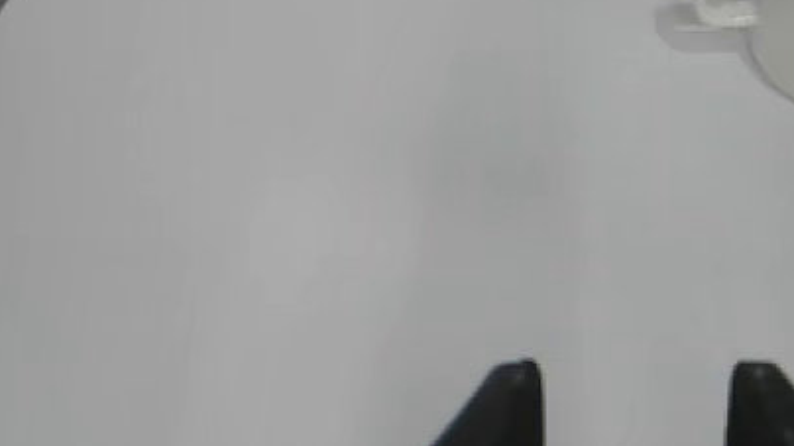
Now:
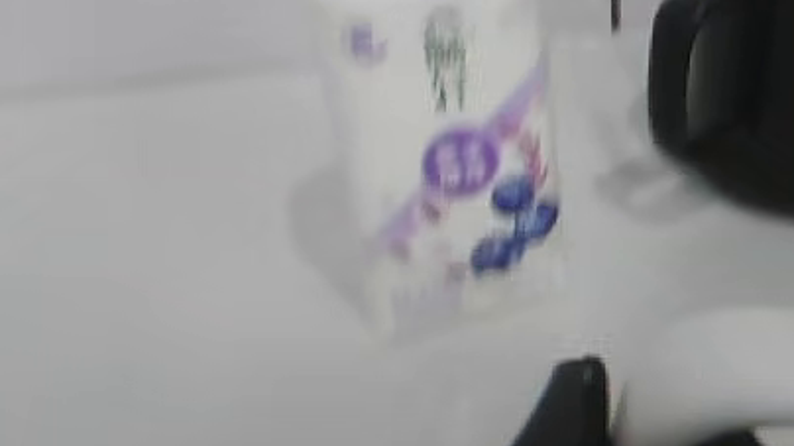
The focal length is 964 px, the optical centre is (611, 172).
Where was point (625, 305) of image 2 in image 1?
out of view
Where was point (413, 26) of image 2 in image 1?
out of view
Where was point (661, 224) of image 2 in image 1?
out of view
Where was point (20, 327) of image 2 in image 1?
out of view
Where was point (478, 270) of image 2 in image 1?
out of view
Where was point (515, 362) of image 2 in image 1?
out of view
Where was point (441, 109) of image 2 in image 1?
out of view
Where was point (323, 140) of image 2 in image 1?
out of view
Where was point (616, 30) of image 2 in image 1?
out of view
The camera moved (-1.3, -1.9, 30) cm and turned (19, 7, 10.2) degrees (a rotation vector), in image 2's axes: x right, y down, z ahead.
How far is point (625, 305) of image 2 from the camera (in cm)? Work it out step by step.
Match in image 1: out of view, so can't triangulate
Depth ≈ 26.5 cm
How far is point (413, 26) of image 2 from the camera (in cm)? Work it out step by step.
Match in image 1: out of view, so can't triangulate
Depth ≈ 22.1 cm
